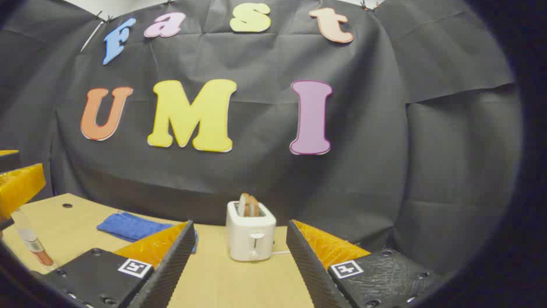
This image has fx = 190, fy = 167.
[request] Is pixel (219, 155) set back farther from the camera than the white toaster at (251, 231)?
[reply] yes
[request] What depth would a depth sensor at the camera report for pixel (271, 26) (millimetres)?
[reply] 652
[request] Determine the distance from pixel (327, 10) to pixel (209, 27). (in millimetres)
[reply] 597
